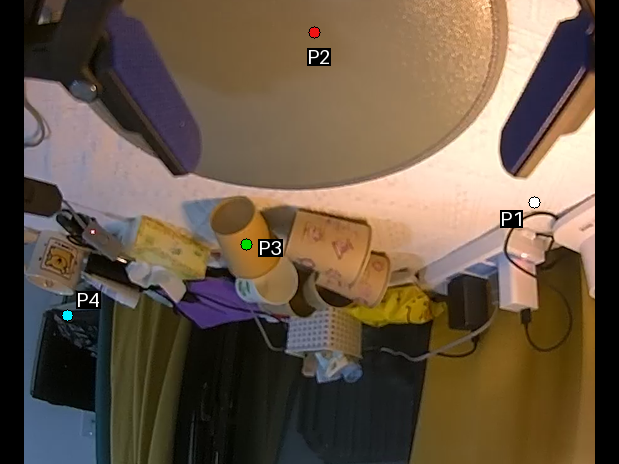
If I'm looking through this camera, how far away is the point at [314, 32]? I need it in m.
Around 0.213 m.
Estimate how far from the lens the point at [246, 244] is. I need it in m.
Around 0.403 m.
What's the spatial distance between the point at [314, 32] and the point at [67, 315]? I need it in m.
Estimated: 1.716 m.
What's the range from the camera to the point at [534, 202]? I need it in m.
Approximately 0.339 m.
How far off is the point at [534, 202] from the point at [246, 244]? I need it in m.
Roughly 0.303 m.
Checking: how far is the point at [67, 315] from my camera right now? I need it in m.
1.445 m.
